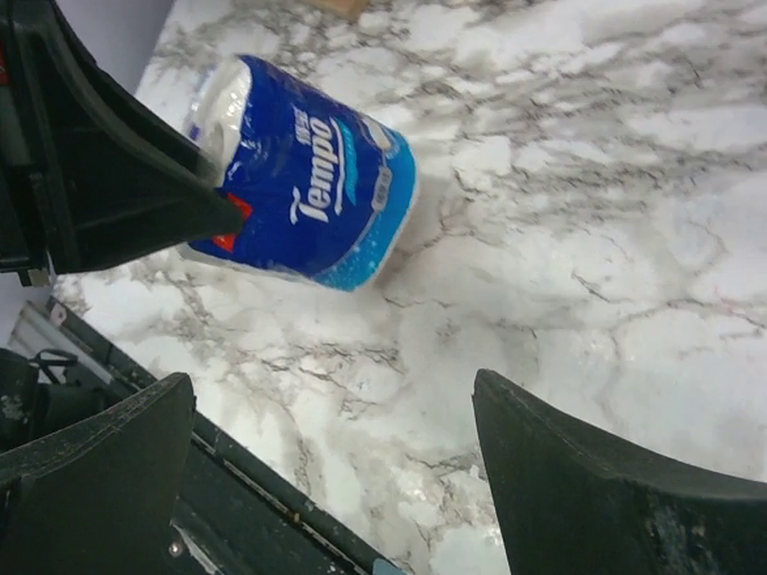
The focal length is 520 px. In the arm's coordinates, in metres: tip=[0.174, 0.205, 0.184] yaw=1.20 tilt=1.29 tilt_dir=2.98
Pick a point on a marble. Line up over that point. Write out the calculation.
Marble: at (579, 255)
Spot straight below the gripper: (523, 438)
Gap right in the image ≈ 0.046 m
Gap up in the image ≈ 0.097 m
Image right, in the arm's axes = (cos(yaw), sin(yaw)) = (cos(1.20), sin(1.20)) = (0.362, 0.932)
Image up, in the arm's axes = (-sin(yaw), cos(yaw)) = (-0.932, 0.362)
Move = gap right × image right + gap up × image up = 0.046 × (0.362, 0.932) + 0.097 × (-0.932, 0.362) = (-0.074, 0.078) m
Goal = tip + move = (0.174, 0.205) + (-0.074, 0.078) = (0.100, 0.283) m
Distance to move = √((-0.074)² + 0.078²) = 0.108 m
Lined up before moving (within 0.02 m)? 0.108 ≥ 0.02, so no
